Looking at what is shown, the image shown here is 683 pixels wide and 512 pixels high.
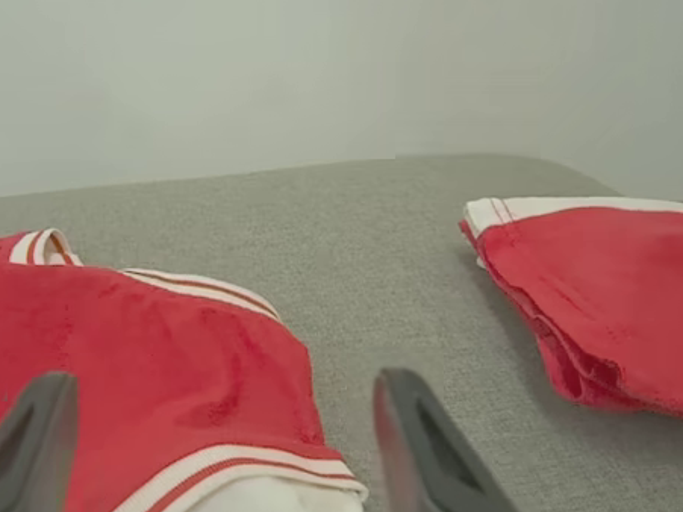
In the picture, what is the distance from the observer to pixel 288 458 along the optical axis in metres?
0.217

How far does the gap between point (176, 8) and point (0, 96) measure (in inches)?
6.26

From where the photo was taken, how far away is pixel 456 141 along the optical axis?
2.345ft

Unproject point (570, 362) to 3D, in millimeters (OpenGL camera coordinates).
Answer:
(79, -37, -264)

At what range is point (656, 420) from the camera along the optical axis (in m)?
0.269

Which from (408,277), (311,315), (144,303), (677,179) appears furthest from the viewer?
(677,179)

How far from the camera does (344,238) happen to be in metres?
0.392

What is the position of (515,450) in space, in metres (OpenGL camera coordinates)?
(0.060, -0.066, -0.254)

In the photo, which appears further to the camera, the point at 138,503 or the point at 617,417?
the point at 617,417

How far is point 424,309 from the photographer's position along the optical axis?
0.331 metres

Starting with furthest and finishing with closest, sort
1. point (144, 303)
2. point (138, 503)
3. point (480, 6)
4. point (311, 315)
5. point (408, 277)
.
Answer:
1. point (480, 6)
2. point (408, 277)
3. point (311, 315)
4. point (144, 303)
5. point (138, 503)

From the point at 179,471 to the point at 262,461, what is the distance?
0.081ft

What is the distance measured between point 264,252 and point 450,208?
4.83 inches

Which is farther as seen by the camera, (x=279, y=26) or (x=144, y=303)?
(x=279, y=26)

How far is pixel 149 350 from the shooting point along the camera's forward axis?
0.245 meters

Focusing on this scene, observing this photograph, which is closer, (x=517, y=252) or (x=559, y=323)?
(x=559, y=323)

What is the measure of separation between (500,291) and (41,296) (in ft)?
0.661

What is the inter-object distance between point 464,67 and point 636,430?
481mm

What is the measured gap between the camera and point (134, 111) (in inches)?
24.87

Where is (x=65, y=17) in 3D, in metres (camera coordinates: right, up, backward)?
(-0.217, 0.187, -0.594)

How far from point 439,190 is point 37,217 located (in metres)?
0.243

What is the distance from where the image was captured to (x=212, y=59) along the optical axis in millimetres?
635

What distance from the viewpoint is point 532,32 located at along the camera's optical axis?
695mm
